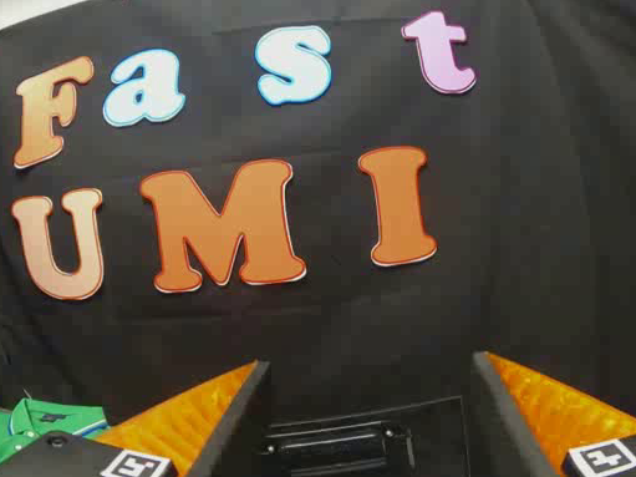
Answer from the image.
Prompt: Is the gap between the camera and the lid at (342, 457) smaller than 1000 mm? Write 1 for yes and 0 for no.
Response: 1

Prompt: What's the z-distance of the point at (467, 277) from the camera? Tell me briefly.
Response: I'd estimate 962 mm.

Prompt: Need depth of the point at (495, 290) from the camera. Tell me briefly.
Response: Depth: 962 mm.

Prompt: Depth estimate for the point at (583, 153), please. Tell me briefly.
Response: Roughly 952 mm.

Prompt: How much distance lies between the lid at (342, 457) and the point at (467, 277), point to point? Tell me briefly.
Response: roughly 648 mm

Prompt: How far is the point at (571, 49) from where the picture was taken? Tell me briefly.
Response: The depth is 909 mm.

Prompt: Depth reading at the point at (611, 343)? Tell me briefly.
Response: About 894 mm from the camera.

